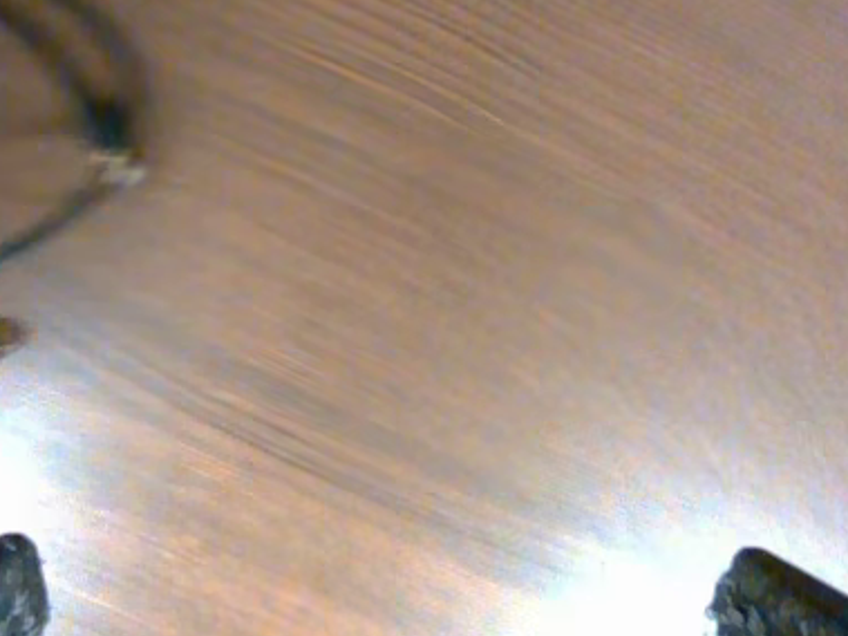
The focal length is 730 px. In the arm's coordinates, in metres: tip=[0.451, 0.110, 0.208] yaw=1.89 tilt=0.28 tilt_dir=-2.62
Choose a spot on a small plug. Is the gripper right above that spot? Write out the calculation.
Small plug: at (1, 334)
Spot straight below the gripper: (424, 309)
Error right in the image ≈ -0.189 m
Error up in the image ≈ -0.015 m
Image right, in the arm's axes = (cos(yaw), sin(yaw)) = (cos(1.89), sin(1.89)) = (-0.314, 0.949)
Image up, in the arm's axes = (-sin(yaw), cos(yaw)) = (-0.949, -0.314)
Move = error right × image right + error up × image up = -0.189 × (-0.314, 0.949) + (-0.015) × (-0.949, -0.314) = (0.074, -0.175) m
Goal = tip + move = (0.451, 0.110) + (0.074, -0.175) = (0.525, -0.065) m
Distance to move = √(0.074² + (-0.175)²) = 0.190 m
Lined up (within 0.02 m)? 0.190 ≥ 0.02, so no
